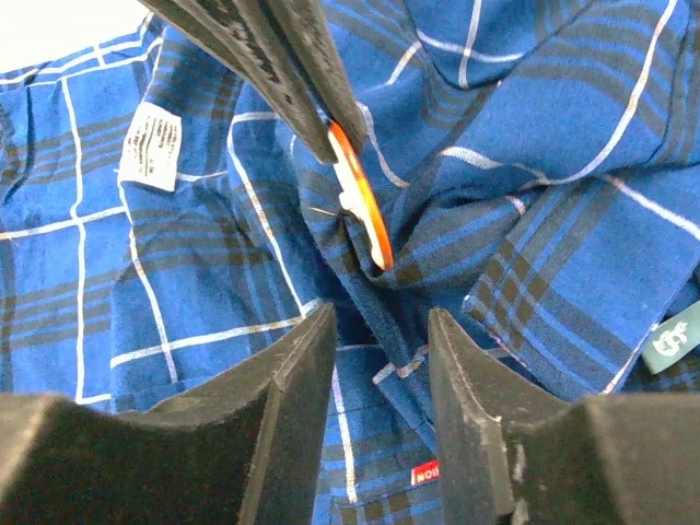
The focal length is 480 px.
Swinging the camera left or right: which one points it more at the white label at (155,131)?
left
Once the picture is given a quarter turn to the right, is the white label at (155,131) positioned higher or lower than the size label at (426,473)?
higher
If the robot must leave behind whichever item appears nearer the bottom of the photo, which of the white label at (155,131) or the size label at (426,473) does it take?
the white label
